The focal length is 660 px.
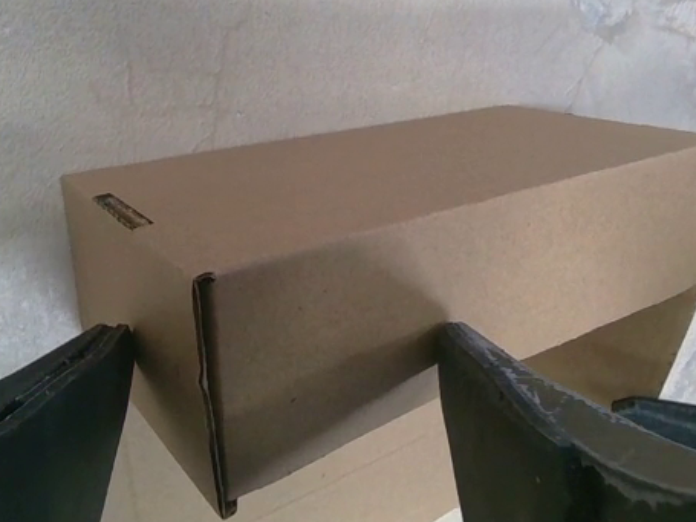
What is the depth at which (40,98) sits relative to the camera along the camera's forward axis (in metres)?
0.166

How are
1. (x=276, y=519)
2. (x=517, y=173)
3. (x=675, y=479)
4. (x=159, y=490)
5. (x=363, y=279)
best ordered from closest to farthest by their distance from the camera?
(x=675, y=479), (x=363, y=279), (x=517, y=173), (x=159, y=490), (x=276, y=519)

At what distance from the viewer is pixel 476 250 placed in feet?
0.488

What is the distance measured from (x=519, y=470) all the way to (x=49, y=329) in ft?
0.467

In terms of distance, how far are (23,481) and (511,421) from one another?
0.229ft

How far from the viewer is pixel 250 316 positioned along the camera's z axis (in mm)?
118

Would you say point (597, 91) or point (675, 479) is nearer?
point (675, 479)

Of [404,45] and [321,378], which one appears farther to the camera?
[404,45]

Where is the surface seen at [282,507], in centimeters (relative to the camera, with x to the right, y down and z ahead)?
(-2.6, 9.6, 26.2)

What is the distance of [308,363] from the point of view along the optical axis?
0.130m

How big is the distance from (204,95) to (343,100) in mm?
51

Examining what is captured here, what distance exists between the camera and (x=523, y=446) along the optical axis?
0.093 metres

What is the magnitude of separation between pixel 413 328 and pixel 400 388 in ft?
0.046

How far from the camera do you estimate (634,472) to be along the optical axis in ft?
0.231

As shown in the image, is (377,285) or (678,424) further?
(678,424)

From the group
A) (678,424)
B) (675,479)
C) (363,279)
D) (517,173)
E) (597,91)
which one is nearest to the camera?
(675,479)

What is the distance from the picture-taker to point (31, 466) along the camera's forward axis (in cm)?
9.4

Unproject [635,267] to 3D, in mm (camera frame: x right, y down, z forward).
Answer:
(80, 1, 187)

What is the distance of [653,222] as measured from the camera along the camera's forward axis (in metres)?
0.186

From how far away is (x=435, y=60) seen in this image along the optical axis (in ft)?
0.795

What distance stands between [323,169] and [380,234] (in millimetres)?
52

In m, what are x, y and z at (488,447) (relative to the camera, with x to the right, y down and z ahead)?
(0.023, 0.030, 0.110)
